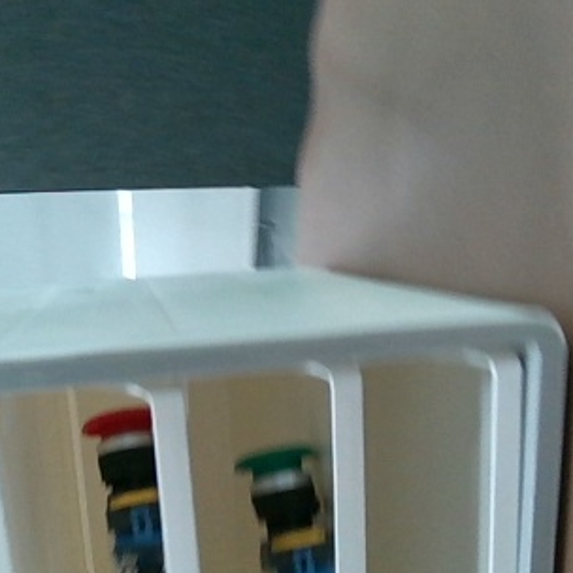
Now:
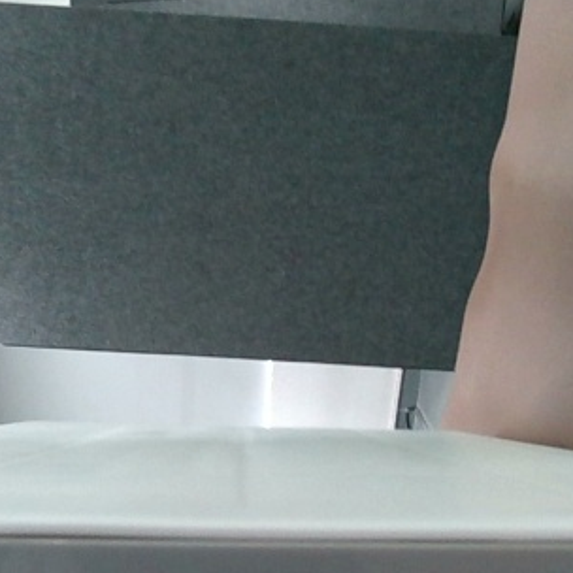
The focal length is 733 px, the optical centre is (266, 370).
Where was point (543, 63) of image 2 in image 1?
out of view
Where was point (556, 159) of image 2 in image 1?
[361, 52]
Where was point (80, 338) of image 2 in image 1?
out of view
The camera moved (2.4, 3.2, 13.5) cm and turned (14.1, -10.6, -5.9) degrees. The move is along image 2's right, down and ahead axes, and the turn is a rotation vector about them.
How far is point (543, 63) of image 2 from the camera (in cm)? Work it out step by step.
Same point in image 1: out of view, so can't triangulate
Estimated depth ~ 42.4 cm
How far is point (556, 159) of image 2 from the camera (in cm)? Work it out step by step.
Same point in image 1: (361, 52)
Lens distortion: small
Corrected for the turn = (361, 52) rotated by (-14.1, 10.6, 5.9) degrees = (515, 258)
Disparity in y = 258 - 159 = 99 px
Pixels from centre = 258 - 370 = -112 px
Depth = (focal length * move down - pixels from centre * move ahead) / disparity = (733 * 3.2 - (-112) * 13.5) / 99 = (2345.6 - (-1512)) / 99 = 3857.6 / 99 = 39.0 cm
